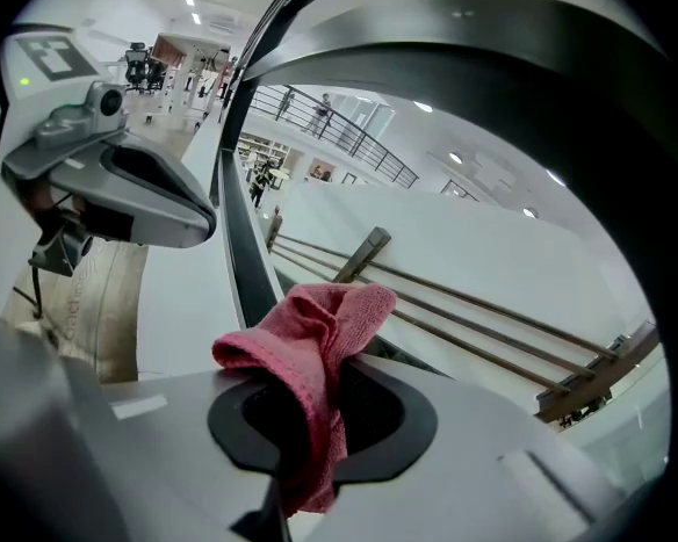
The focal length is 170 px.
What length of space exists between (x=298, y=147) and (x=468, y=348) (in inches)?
203.15

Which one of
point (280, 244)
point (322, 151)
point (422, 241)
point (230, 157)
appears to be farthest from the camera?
point (322, 151)

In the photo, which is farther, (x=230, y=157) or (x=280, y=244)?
(x=280, y=244)

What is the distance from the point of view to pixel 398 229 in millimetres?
1532

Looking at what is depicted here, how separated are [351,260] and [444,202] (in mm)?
1030

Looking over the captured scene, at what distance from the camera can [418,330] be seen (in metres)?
1.436

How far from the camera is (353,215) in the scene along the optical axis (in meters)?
1.893

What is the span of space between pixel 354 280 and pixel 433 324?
0.935 metres

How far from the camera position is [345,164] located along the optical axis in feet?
16.226

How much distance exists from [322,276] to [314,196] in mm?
1157

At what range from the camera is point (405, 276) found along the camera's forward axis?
1518mm

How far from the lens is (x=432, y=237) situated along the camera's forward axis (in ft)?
4.318

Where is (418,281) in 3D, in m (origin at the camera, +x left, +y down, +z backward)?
(-0.681, 0.091, -1.436)

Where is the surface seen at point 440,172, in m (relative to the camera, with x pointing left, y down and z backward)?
(-3.964, -3.781, -5.742)

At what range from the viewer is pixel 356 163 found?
5.115 m

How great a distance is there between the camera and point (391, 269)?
1611 millimetres

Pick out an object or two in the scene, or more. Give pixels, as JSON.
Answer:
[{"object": "cloth", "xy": [322, 348]}, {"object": "black rail", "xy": [244, 251]}]

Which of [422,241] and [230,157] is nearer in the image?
[230,157]
